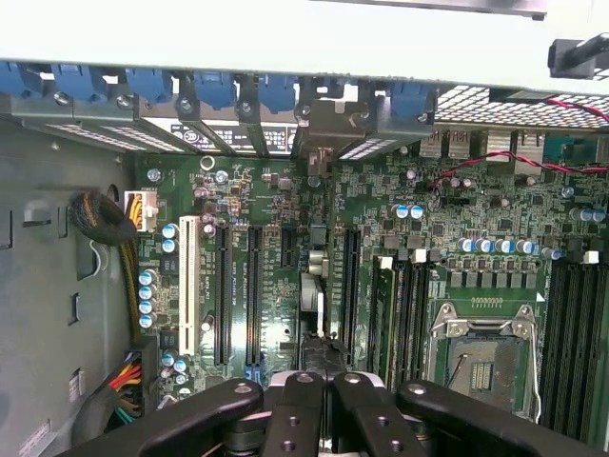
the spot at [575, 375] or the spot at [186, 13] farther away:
the spot at [575, 375]
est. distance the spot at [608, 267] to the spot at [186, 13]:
29 centimeters
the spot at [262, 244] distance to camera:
24 centimeters
